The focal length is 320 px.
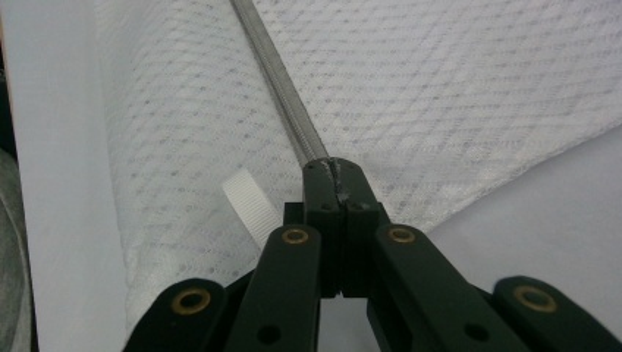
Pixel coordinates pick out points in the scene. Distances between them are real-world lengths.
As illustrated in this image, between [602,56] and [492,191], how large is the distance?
0.209 ft

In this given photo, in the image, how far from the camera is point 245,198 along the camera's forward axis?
0.323ft

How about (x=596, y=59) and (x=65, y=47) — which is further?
(x=65, y=47)

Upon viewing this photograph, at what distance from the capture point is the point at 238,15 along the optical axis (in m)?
0.157

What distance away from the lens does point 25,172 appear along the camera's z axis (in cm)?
15.5

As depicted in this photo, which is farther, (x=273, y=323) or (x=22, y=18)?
(x=22, y=18)

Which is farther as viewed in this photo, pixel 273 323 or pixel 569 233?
pixel 569 233

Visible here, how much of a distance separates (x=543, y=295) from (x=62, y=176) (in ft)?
0.602

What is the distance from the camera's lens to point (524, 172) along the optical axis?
0.333ft

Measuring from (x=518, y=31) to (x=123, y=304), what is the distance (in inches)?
7.10

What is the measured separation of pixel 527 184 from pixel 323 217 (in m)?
0.071

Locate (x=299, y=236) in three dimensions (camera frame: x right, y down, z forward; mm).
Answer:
(-2, 13, 68)

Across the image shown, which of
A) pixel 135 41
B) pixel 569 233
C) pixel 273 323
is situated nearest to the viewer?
pixel 273 323

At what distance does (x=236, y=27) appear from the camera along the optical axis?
0.154 metres

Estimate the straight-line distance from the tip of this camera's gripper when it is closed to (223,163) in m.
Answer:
0.041

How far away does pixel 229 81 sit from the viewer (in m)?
0.137

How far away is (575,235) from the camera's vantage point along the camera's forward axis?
93 millimetres

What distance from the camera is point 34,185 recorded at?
15.0cm

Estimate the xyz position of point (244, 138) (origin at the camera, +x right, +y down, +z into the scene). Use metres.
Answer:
(-0.024, -0.013, 0.116)

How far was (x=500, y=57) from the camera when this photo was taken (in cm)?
11.9

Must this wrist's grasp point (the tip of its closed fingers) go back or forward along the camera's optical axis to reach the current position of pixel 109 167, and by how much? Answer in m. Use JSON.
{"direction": "forward", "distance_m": 0.030}

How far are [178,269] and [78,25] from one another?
0.179m

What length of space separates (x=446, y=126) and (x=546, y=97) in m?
0.035

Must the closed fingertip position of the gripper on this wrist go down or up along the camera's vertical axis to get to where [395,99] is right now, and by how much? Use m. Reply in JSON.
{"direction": "up", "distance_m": 0.036}

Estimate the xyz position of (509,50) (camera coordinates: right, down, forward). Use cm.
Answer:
(7.5, -4.7, 11.9)

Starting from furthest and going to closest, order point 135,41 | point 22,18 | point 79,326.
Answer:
point 22,18 → point 135,41 → point 79,326

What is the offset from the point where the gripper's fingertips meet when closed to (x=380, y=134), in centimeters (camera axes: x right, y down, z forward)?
(1.7, -2.2, 0.5)
